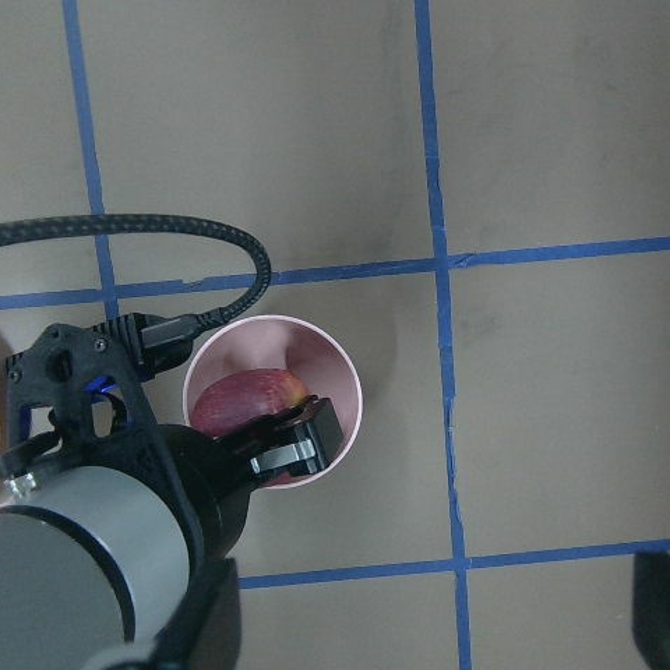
Input: tcp to the apple near x=243, y=397 along the approach axis, how far
Output: About 24.5 centimeters.
Input: With respect to the gripper, is the apple near x=243, y=397 located on the left or on the right?
Output: Left for the apple near x=243, y=397.
